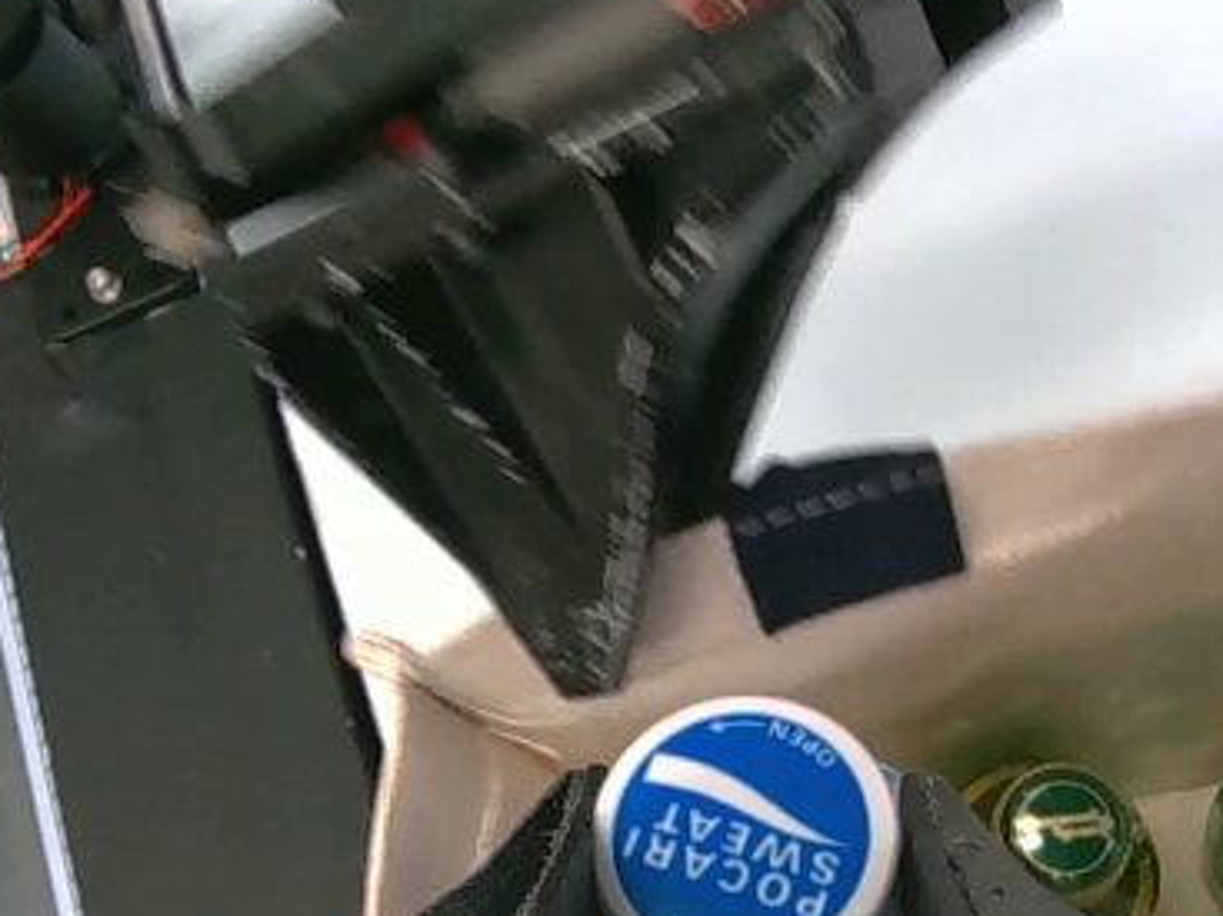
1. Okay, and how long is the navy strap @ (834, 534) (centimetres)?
My estimate is 3.6 cm.
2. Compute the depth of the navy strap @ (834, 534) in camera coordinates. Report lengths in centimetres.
The navy strap @ (834, 534) sits about 21.5 cm away.
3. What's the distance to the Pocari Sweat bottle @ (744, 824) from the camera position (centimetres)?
12.8 cm.
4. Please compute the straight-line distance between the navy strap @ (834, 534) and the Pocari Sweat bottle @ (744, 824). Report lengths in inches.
Somewhere around 3.7 in.
